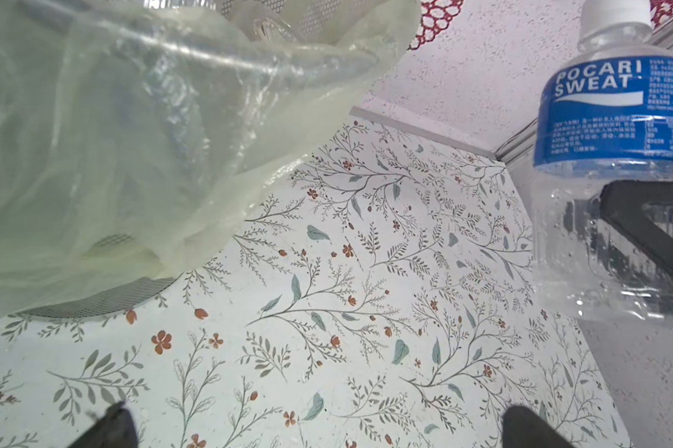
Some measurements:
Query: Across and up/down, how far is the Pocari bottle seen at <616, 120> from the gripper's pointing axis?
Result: Right 13 cm, then up 4 cm
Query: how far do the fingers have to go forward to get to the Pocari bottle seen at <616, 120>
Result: Approximately 11 cm
